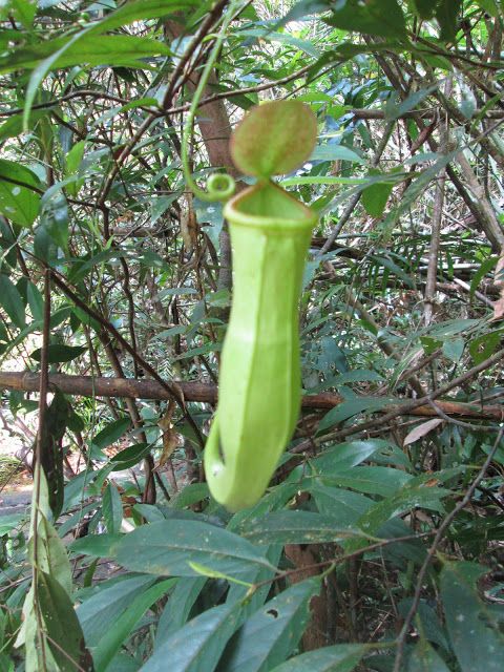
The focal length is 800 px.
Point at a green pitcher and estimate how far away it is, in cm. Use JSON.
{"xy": [261, 309], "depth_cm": 32.9}
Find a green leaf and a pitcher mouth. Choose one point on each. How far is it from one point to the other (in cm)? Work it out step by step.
Green leaf: at (186, 548), depth: about 47.9 cm
Pitcher mouth: at (269, 209), depth: about 37.2 cm
Difference in the image plane: about 19.2 cm
Depth difference = 47.9 - 37.2 = 10.7 cm
Total distance = sqrt(difference in the image plane^2 + depth difference^2) = sqrt(19.2^2 + 10.7^2) = 22.0 cm
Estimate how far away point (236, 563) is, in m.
0.468
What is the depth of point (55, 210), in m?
0.562
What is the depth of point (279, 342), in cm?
32.9
